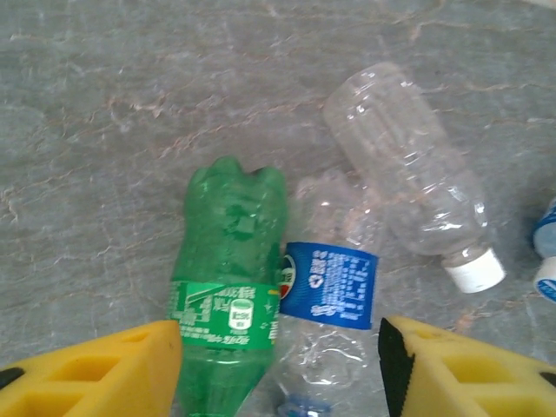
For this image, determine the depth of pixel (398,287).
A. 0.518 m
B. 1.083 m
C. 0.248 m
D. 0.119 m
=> C
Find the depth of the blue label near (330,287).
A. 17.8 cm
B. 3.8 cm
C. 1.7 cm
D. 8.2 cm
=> A
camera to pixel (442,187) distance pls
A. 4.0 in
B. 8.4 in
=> B
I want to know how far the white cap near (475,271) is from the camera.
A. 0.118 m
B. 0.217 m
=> B
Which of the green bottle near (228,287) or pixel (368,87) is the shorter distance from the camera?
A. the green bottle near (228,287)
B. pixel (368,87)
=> A
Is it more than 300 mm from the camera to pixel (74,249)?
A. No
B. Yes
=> A
